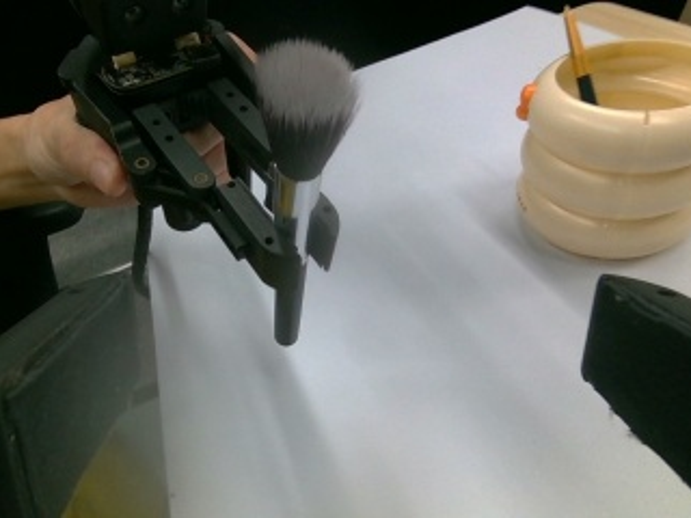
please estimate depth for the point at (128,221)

170.4 cm

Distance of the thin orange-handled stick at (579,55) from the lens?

27.6 cm

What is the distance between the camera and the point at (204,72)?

19.4 cm

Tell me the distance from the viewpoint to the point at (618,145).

23.5 cm

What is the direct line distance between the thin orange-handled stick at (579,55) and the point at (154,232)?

33.8 cm

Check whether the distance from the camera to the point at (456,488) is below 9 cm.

no

